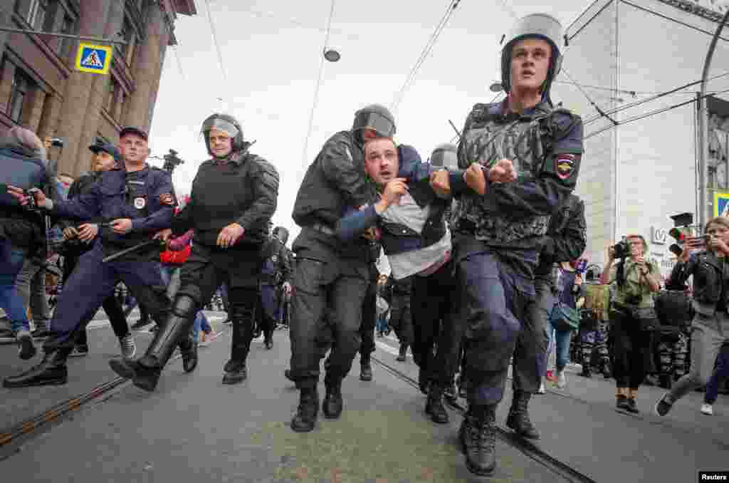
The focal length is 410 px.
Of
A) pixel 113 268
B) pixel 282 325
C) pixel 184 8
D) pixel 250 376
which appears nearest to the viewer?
pixel 113 268

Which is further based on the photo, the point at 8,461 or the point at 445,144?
the point at 445,144

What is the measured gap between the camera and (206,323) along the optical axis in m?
5.99

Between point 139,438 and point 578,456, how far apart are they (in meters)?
2.17

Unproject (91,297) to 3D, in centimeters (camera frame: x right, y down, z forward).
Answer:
(-189, 39, 284)

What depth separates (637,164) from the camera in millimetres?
17922

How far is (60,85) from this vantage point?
1894 cm

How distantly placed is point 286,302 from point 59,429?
8601 mm

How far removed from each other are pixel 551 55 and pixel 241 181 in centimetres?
227

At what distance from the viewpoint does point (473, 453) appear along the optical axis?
1.83 meters

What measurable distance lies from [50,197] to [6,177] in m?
0.40

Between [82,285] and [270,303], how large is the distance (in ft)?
11.2

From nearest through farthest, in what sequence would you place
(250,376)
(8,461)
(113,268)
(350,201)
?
(8,461)
(350,201)
(113,268)
(250,376)

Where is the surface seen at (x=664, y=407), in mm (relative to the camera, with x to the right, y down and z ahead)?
(2685, 1481, 3666)

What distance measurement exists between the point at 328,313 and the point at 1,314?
5.93 m

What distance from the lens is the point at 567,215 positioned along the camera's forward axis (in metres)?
3.53

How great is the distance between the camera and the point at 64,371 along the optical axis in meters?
2.66

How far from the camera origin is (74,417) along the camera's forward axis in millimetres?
1986

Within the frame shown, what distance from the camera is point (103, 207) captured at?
313 centimetres

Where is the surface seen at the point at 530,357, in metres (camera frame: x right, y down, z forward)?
(1.04, 0.72, 2.55)

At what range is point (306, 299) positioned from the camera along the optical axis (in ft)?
7.82

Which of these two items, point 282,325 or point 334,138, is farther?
point 282,325
